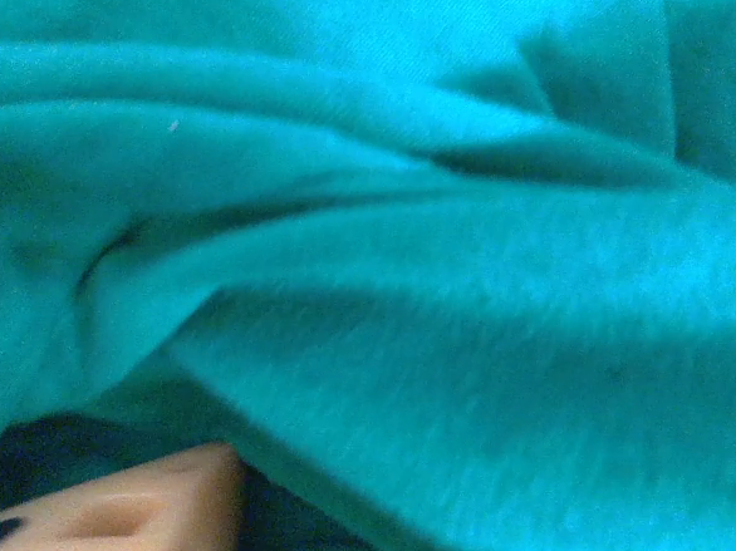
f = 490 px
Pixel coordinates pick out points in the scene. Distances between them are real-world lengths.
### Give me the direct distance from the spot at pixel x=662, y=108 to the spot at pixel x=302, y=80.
0.081 metres.

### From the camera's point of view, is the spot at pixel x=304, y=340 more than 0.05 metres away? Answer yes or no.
Yes.

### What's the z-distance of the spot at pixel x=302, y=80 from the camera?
0.086 metres.

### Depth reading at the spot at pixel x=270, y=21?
0.096 metres.

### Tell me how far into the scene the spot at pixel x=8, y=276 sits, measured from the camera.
0.080 metres.

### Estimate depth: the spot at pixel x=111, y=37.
0.093 metres.

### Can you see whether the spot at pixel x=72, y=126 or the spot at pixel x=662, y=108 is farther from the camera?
The spot at pixel x=662, y=108.

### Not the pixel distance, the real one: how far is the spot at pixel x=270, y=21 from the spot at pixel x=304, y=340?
0.064 metres.

